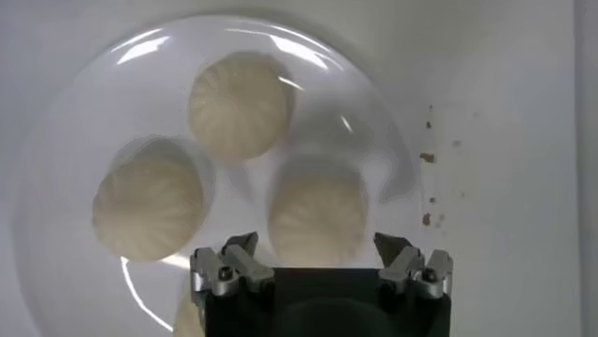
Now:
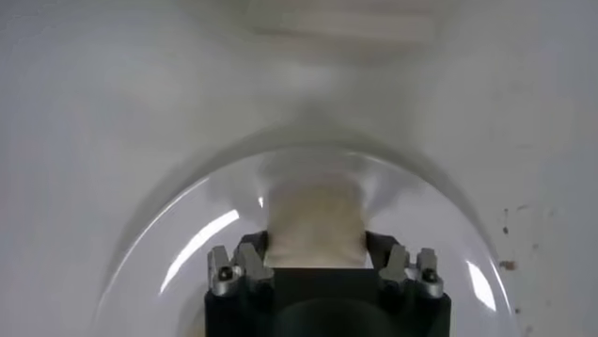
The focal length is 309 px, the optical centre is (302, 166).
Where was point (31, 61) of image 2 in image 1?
out of view
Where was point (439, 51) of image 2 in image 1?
out of view
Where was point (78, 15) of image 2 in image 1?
out of view
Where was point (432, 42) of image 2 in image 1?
out of view
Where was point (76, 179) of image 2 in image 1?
out of view
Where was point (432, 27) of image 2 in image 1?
out of view
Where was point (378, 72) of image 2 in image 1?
out of view
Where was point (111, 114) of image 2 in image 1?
out of view
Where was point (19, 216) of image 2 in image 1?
out of view
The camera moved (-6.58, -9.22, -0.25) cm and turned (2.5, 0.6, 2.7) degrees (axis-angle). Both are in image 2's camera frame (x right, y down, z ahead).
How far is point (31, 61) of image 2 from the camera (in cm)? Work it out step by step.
In image 1: out of view, so can't triangulate
Estimated depth: about 25.3 cm
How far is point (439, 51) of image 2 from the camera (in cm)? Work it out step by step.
In image 1: out of view, so can't triangulate
Estimated depth: about 28.4 cm
